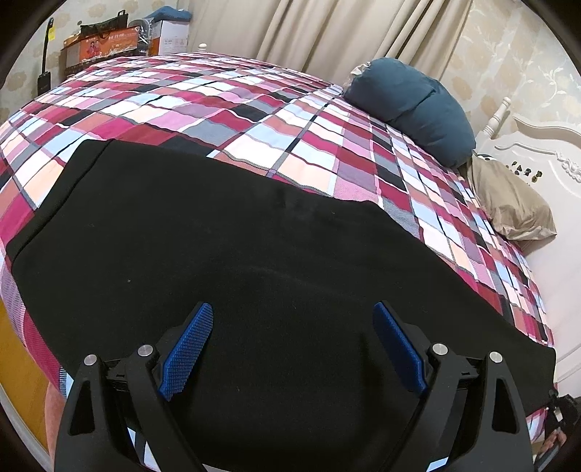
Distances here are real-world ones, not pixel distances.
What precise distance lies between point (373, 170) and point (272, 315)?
32.0cm

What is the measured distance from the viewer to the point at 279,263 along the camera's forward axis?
0.148m

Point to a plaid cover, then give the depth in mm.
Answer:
(217,97), 352 mm

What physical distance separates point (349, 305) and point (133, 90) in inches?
21.73

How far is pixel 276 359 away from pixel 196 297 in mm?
56

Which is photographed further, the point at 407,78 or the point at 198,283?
the point at 407,78

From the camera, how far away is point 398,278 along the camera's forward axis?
0.173 metres

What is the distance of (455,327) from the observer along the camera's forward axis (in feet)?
0.525

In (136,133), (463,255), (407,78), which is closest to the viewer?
(136,133)

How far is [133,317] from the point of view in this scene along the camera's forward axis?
0.094 meters

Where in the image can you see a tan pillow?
[508,203]

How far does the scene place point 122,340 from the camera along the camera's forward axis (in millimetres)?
83

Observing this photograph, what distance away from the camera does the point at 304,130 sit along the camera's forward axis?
0.363m

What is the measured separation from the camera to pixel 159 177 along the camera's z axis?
156mm

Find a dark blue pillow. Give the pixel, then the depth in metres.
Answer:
(410, 105), 0.585 metres

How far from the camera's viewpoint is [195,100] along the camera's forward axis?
31.9 cm

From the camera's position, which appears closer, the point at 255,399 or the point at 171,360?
the point at 171,360

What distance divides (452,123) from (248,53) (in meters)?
1.379

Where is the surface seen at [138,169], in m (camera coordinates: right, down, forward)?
(-0.134, -0.064, 0.152)

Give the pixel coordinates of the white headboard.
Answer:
(545,153)

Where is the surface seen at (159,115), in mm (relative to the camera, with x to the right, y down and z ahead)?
(-200, -192, 250)
